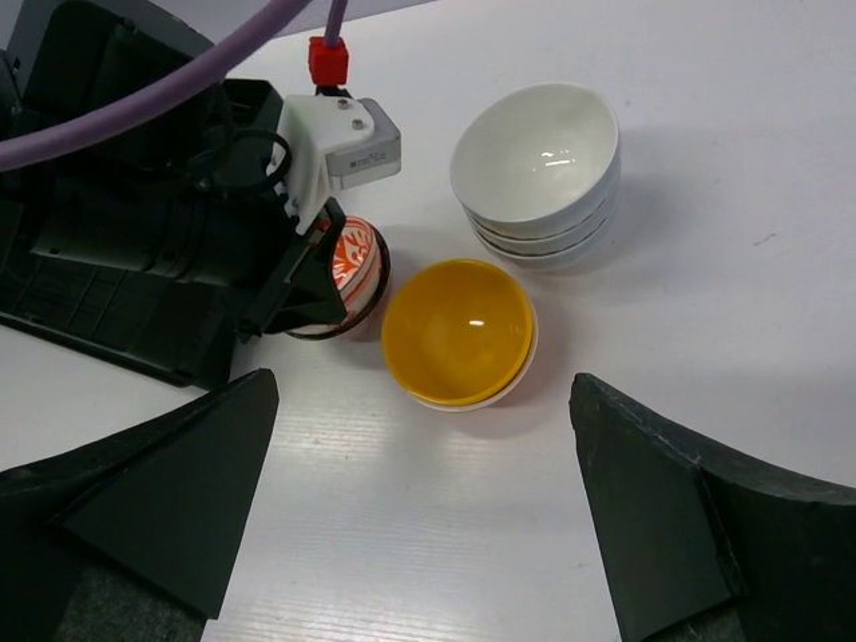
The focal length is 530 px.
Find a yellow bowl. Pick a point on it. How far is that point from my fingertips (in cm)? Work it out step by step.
Where the fingertips would meet: pixel (419, 383), depth ≈ 14.9 cm
Yellow bowl: pixel (459, 324), depth ≈ 41.9 cm
Ahead = object depth − fingertip depth = 41.9 − 14.9 = 27.0 cm
Right of the fingertips ≈ 2.2 cm
Down from the fingertips ≈ -1.4 cm
Distance = √(ahead² + right² + down²) = √(27.0² + 2.2² + (-1.4)²) = 27.1 cm
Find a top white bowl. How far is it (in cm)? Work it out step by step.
Position in the image: (530, 159)
Edges: (477, 222), (601, 98)
Size in pixels = √((601 − 477)² + (222 − 98)²) = 175 px
True size ≈ 11.7 cm
Distance from the camera = focal length × true size / size in pixels = 530 × 11.7 / 175 = 35.4 cm
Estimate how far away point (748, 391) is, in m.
0.369
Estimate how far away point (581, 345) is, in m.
0.417
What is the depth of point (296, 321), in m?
0.369
